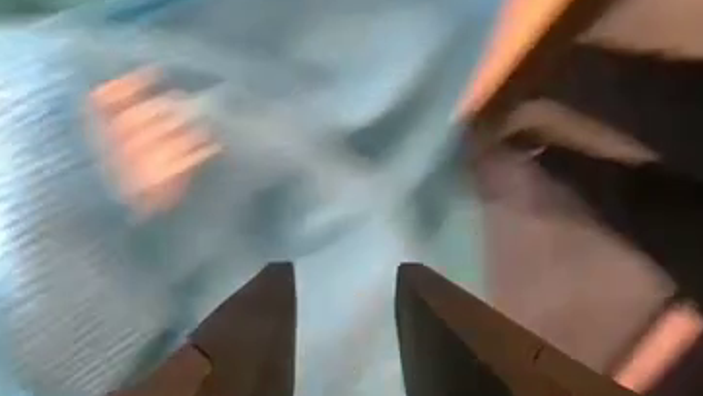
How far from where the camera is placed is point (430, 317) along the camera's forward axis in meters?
0.086

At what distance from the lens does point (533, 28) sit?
32.7 centimetres

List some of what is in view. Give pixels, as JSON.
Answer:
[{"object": "basket", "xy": [61, 144]}]

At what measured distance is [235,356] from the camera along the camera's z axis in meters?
0.070

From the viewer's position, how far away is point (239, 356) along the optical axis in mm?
70

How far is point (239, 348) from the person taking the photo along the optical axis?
7.2 centimetres

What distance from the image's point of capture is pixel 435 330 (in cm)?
8.4

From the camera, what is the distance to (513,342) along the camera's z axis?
77 mm
